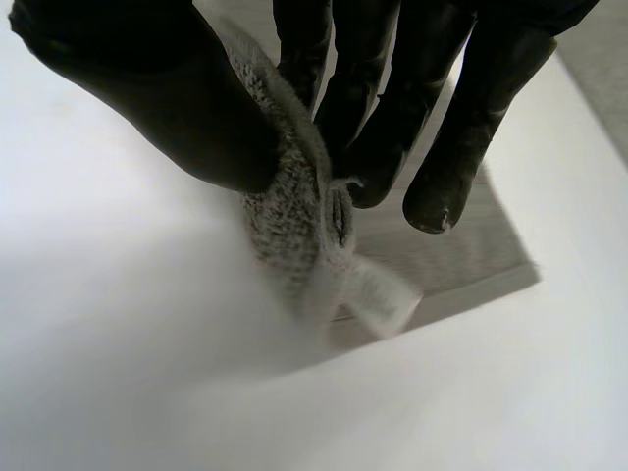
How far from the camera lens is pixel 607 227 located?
49.0 cm

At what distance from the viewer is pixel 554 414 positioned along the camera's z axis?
1.026 ft

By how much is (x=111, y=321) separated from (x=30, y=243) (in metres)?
0.06

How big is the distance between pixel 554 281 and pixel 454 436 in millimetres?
210

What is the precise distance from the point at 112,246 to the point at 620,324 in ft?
1.63

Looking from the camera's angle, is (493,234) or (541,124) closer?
(493,234)

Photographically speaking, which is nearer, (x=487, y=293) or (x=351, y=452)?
(x=351, y=452)

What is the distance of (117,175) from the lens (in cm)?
22.5

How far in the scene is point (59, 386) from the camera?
7.16 inches

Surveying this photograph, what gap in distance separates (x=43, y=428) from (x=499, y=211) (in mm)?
390

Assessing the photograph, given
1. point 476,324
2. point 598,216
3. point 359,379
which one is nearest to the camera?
point 359,379

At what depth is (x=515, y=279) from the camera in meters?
0.35

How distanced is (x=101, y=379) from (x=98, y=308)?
3.5 cm

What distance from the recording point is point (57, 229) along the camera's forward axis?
203 mm

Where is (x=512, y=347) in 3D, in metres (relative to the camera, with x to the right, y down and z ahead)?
(0.168, 0.096, 0.318)

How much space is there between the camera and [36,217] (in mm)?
201

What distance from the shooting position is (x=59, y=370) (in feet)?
0.60

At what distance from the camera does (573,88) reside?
612mm

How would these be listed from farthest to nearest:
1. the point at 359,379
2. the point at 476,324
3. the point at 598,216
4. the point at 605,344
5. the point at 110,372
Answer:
1. the point at 598,216
2. the point at 605,344
3. the point at 476,324
4. the point at 359,379
5. the point at 110,372

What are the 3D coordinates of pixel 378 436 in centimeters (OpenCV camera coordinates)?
(4.2, 12.6, 23.8)

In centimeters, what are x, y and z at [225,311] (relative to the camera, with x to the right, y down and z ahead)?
(-4.9, 4.6, 22.3)

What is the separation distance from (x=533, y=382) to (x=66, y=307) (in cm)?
34.0

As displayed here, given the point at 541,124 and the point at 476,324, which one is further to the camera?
the point at 541,124
